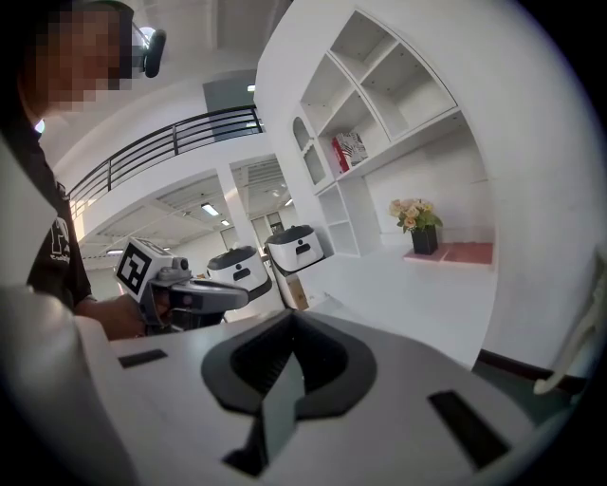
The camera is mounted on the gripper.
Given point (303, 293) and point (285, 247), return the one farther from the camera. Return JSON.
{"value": "point (285, 247)"}
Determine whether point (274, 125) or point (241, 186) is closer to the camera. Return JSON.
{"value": "point (274, 125)"}
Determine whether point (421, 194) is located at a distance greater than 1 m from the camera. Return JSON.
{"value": false}
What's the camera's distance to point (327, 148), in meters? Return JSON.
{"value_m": 0.80}
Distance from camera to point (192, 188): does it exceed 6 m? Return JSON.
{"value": false}
